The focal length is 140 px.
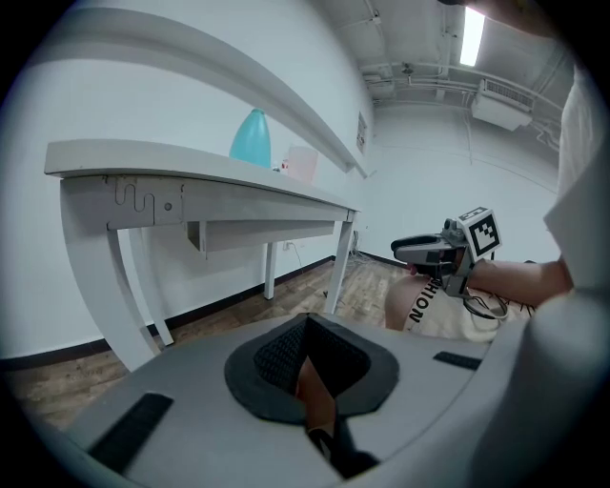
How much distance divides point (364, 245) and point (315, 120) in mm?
2197

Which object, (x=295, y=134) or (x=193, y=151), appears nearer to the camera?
(x=193, y=151)

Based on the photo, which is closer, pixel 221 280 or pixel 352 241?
pixel 221 280

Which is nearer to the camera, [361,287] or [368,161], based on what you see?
[361,287]

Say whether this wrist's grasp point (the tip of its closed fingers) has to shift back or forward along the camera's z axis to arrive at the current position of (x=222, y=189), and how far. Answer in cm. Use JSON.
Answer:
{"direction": "forward", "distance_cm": 5.1}

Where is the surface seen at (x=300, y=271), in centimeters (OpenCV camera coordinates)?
(-6.6, 29.8, 158.7)

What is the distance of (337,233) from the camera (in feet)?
7.088

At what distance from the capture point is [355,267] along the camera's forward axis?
2.082 metres

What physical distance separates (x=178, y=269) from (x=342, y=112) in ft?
6.264

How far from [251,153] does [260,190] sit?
7.7 centimetres

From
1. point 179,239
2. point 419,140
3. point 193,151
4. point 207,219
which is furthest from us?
point 419,140

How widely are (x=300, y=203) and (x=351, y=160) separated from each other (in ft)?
6.200

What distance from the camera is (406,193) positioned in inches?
80.88

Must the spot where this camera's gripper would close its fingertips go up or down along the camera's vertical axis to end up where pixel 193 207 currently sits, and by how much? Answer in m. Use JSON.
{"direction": "up", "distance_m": 0.097}

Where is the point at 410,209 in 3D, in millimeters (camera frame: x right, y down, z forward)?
(1730, -592, 2061)

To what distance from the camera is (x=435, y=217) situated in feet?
6.075

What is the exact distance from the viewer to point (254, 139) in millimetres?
210

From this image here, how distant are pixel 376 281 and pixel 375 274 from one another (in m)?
0.214

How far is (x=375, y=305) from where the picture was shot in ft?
3.857

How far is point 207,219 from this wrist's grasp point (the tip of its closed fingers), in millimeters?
166

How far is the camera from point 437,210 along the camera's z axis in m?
1.814

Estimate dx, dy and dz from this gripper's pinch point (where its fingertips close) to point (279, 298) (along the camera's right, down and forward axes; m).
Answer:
(-0.228, 0.393, 1.016)

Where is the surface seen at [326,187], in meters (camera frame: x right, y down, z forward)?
(0.227, -0.657, 1.571)

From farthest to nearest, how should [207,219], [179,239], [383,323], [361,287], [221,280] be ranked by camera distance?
1. [361,287]
2. [383,323]
3. [221,280]
4. [179,239]
5. [207,219]

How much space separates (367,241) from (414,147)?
74.66 inches

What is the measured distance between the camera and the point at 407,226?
213.1cm

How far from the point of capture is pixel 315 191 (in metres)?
0.289
